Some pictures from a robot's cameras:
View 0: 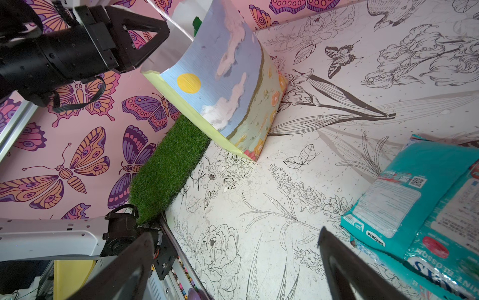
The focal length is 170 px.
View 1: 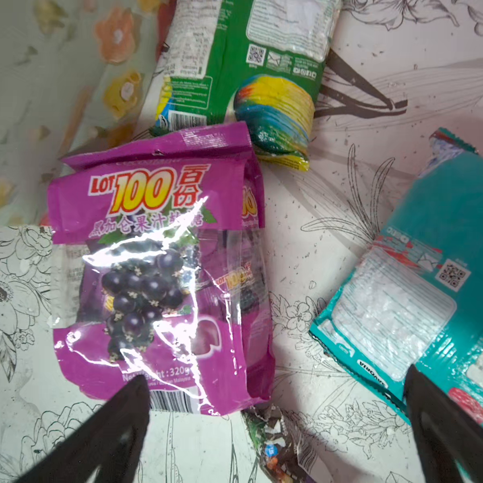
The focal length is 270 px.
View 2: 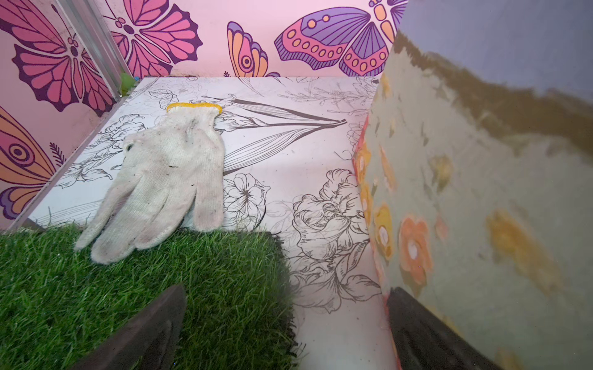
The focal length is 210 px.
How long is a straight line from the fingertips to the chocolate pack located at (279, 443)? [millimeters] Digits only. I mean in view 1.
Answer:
127
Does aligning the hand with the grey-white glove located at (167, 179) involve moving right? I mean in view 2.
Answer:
Nope.
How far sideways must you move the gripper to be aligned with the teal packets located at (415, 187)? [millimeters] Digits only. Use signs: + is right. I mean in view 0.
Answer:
205
